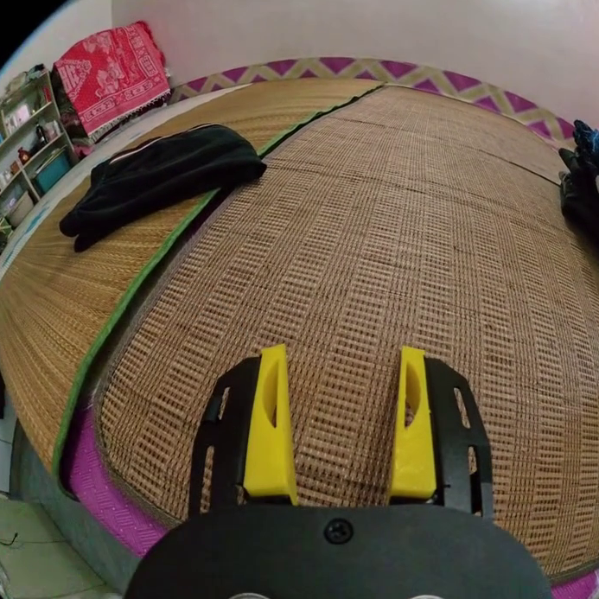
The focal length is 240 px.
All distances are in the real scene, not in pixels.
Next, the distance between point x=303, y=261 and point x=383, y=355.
About 12.6 centimetres
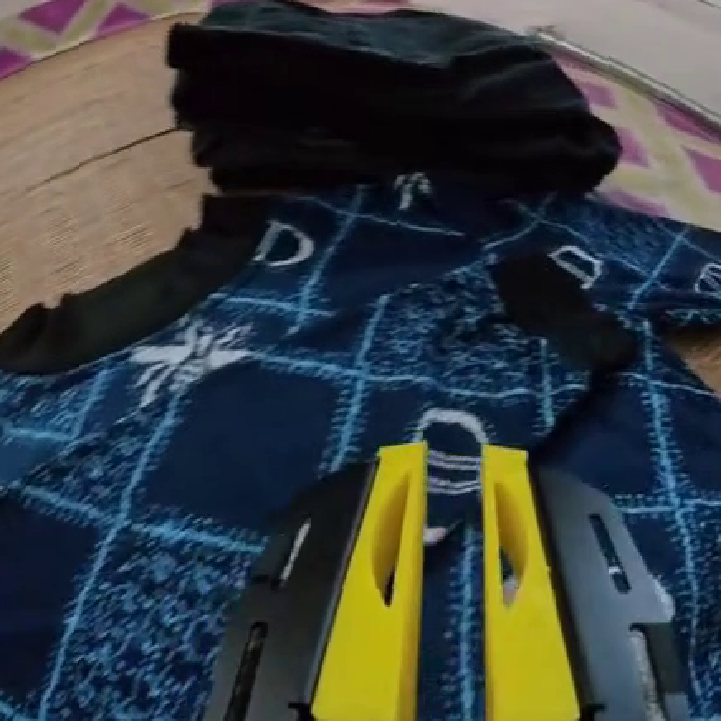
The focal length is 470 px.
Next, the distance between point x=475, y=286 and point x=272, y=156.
About 21.6 centimetres
